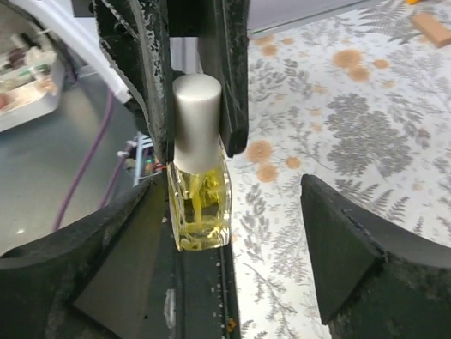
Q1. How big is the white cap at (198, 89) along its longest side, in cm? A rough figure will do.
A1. 3 cm

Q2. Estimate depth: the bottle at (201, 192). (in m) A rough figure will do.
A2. 0.13 m

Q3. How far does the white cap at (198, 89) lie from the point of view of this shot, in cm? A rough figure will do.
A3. 11 cm

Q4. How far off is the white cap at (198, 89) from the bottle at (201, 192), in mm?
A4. 36 mm

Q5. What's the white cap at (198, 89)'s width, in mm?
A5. 13 mm

